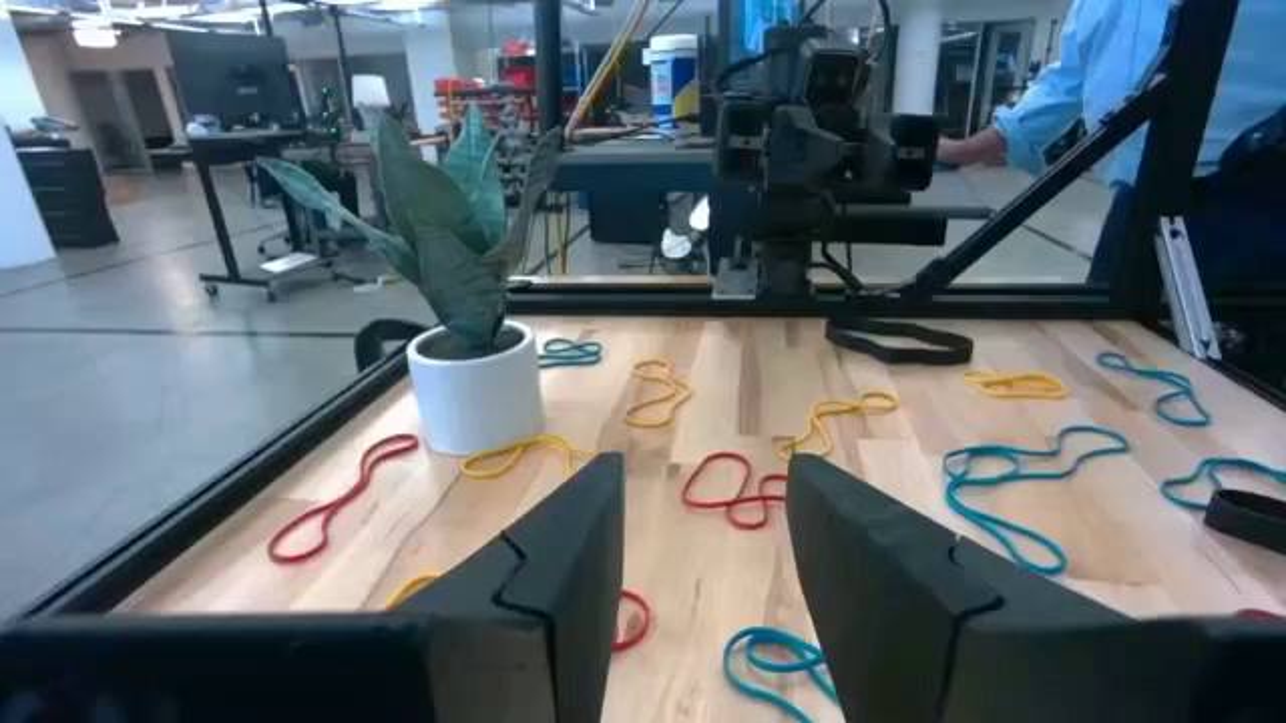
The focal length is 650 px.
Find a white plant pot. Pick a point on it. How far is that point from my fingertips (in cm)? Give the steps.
Where the fingertips would meet: at (709, 481), depth ≈ 11.0 cm
White plant pot: at (475, 392), depth ≈ 46.7 cm
Forward = object depth - fingertip depth = 46.7 - 11.0 = 35.7 cm
Right of the fingertips ≈ -13.4 cm
Down from the fingertips ≈ -0.1 cm
Straight-line distance = sqrt(forward^2 + right^2 + down^2) = sqrt(35.7^2 + (-13.4)^2 + (-0.1)^2) = 38.1 cm
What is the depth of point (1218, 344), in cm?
60.0
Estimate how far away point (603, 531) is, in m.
0.080
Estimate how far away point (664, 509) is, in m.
0.419
